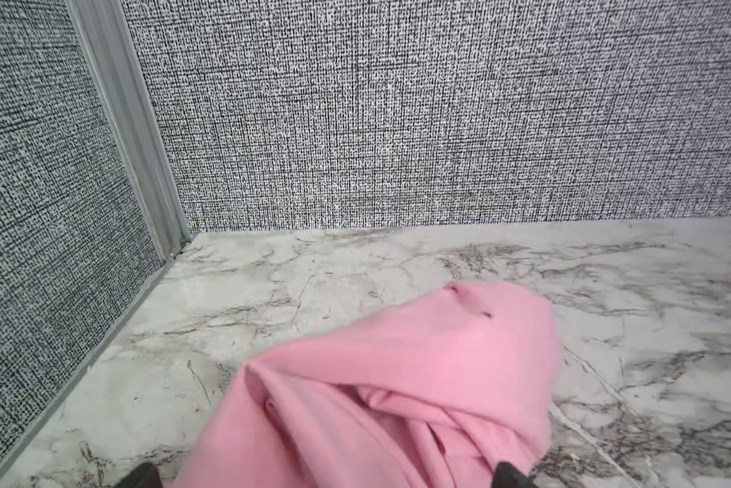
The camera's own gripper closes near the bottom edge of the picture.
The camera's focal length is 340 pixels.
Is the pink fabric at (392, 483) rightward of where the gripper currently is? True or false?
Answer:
True.
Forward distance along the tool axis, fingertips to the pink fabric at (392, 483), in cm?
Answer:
3.4
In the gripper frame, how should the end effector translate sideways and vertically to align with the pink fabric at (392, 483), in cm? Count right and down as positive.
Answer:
[3.2, 4.8]
